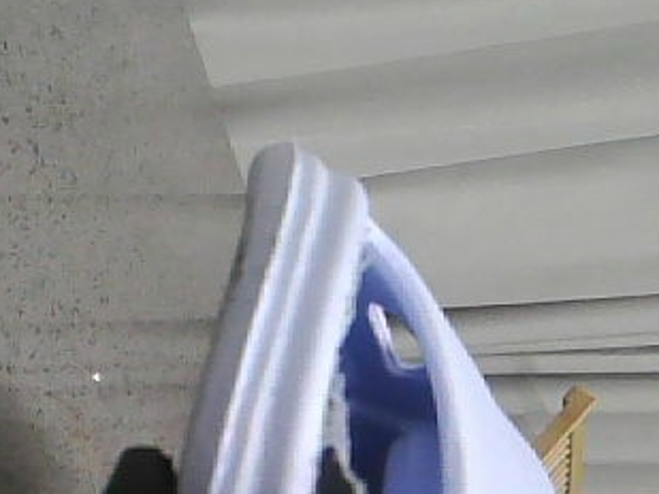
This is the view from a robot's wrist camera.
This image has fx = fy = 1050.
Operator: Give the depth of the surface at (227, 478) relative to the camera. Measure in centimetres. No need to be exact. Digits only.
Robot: 10
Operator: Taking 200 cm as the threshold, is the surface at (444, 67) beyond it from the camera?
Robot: nope
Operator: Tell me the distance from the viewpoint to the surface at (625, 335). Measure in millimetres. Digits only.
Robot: 1031
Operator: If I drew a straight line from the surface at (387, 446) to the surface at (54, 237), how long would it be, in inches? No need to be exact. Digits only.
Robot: 12
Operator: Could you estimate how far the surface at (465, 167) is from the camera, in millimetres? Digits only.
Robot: 844
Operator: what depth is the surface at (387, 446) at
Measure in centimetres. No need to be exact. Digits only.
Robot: 17
